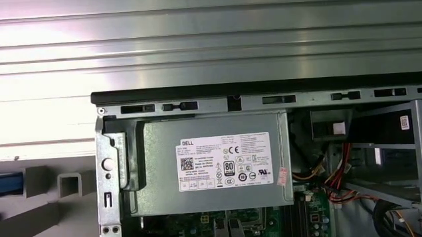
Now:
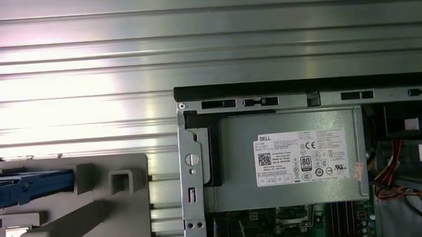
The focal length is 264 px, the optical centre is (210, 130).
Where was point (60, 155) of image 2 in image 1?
[17, 158]
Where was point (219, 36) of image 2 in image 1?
[176, 38]
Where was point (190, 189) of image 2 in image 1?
[106, 194]
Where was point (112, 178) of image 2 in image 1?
[61, 181]
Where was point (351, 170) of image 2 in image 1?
[275, 175]
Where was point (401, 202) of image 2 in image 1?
[357, 205]
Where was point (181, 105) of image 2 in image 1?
[100, 110]
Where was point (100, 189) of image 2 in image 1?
[55, 192]
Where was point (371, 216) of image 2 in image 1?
[324, 219]
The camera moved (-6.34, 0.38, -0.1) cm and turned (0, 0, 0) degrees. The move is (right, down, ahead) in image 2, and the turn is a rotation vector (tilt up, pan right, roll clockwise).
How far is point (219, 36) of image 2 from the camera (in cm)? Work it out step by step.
Same point in image 1: (176, 38)
Lens distortion: small
Corrected for the turn = (176, 38) rotated by (0, 0, 0) degrees = (176, 38)
Shift in x = 176 − 219 = -43 px
Pixels from centre = 176 − 210 = -34 px
Depth = (focal length × move right − pixels from centre × move ahead) ÷ shift = (264 × (-6.34) − (-34) × (-0.1)) ÷ (-43) = (-1673.76 − 3.4) ÷ (-43) = -1677.16 ÷ (-43) = 39.0 cm
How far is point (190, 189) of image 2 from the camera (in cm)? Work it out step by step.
Same point in image 1: (106, 194)
Lens distortion: small
Corrected for the turn = (106, 194) rotated by (0, 0, 0) degrees = (106, 194)
Shift in x = 106 − 190 = -84 px
Pixels from centre = 106 − 210 = -104 px
Depth = (focal length × move right − pixels from centre × move ahead) ÷ shift = (264 × (-6.34) − (-104) × (-0.1)) ÷ (-84) = (-1673.76 − 10.4) ÷ (-84) = -1684.16 ÷ (-84) = 20.0 cm
